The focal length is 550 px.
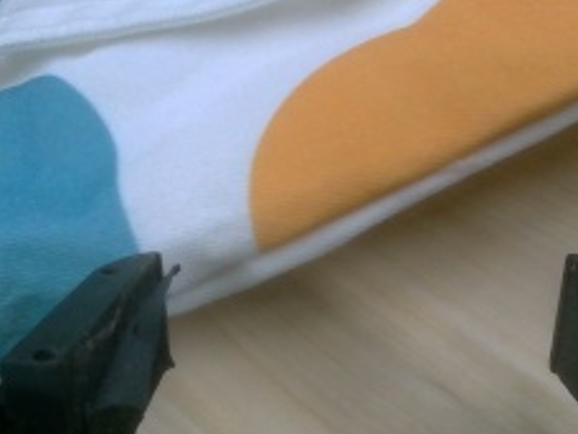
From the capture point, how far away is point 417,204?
15.2 cm

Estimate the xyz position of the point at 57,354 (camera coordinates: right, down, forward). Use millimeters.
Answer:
(-26, 16, 63)

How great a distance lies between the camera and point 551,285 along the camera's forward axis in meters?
0.13

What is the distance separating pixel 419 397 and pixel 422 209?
0.167 feet

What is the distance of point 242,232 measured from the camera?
0.12m

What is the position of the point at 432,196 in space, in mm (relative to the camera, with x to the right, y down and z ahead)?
(40, -6, 152)

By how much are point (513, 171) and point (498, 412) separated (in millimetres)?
65

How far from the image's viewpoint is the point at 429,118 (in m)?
0.14

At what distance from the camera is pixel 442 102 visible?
0.14 m

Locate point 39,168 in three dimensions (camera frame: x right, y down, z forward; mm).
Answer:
(-69, -13, 155)

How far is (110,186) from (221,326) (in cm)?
4.6

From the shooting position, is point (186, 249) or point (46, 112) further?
point (46, 112)

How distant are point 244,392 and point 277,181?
54 millimetres

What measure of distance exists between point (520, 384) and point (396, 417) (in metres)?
0.03

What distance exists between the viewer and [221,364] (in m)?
0.14

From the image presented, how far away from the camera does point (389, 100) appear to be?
0.14 metres

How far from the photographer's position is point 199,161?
0.14 m

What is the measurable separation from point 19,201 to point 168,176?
3.9 centimetres

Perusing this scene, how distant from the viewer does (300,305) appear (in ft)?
0.48
